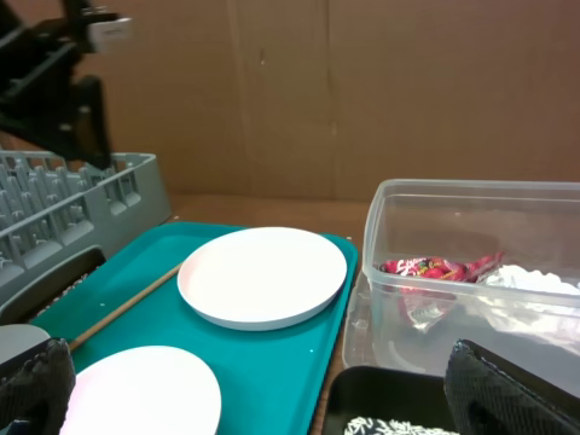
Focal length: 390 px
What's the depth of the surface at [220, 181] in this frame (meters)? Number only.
0.700

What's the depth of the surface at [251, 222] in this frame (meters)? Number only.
0.592

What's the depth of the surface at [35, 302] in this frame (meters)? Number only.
0.419

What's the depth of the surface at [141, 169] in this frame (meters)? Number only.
0.571

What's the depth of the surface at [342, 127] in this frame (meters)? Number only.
0.593

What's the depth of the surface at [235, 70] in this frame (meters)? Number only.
0.601

